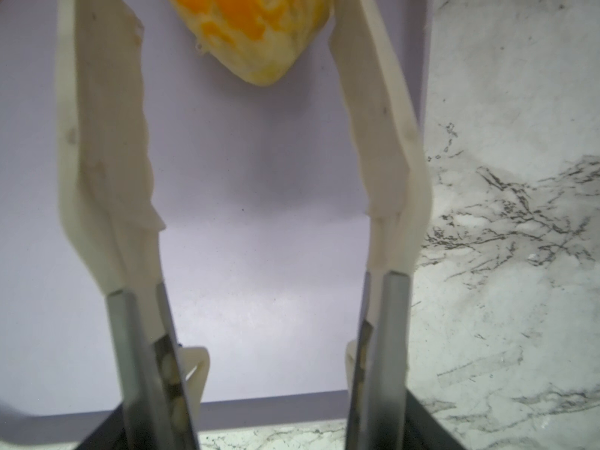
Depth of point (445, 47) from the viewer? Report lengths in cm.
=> 13.0 cm
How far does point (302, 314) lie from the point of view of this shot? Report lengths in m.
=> 0.155 m
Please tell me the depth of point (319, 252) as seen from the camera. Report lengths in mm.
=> 145 mm
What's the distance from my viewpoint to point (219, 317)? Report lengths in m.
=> 0.148 m
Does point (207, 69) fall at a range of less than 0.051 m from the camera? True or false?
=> false
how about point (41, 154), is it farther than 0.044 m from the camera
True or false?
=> true
